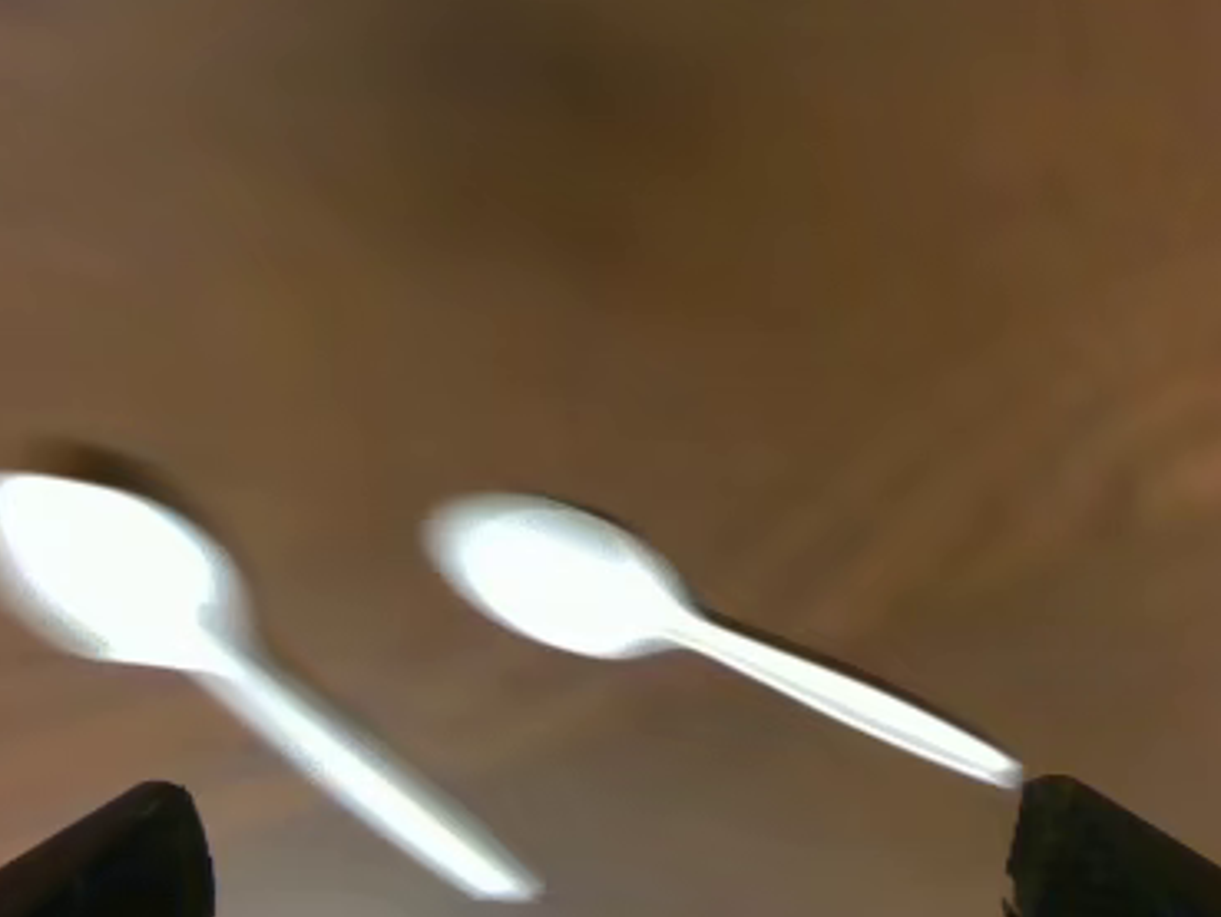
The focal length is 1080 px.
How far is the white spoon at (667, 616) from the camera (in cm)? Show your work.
True size ≈ 15.4 cm
Edges: (429, 527), (941, 718)
Size in pixels = √((941 - 429)² + (718 - 527)²) = 546 px
Distance = focal length · true size / size in pixels = 1080 · 15.4 / 546 = 30.5 cm
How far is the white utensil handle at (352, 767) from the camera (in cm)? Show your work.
True size ≈ 10.5 cm
Edges: (213, 659), (521, 899)
Size in pixels = √((521 - 213)² + (899 - 659)²) = 390 px
Distance = focal length · true size / size in pixels = 1080 · 10.5 / 390 = 29.1 cm
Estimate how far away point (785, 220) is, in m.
0.32
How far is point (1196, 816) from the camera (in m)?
0.30
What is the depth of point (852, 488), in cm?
30.9
